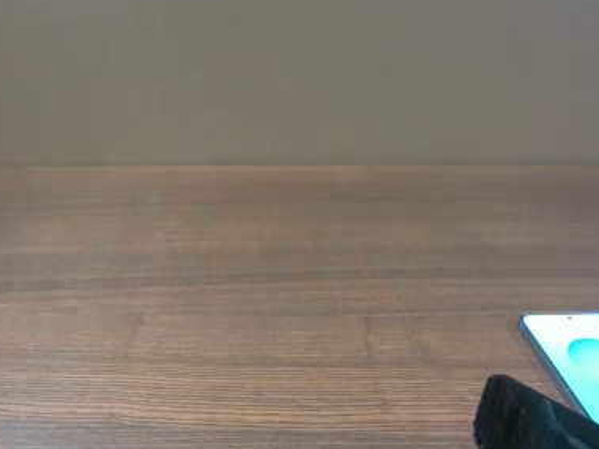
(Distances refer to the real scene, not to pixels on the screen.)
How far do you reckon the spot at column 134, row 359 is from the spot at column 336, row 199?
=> Roughly 29.3 cm.
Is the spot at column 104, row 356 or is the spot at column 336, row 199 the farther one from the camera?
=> Probably the spot at column 336, row 199.
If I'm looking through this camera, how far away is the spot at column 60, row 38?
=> Depth: 54.2 cm.
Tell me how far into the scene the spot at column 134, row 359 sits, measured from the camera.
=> I'd estimate 33.9 cm.
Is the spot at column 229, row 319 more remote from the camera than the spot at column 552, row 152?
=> no
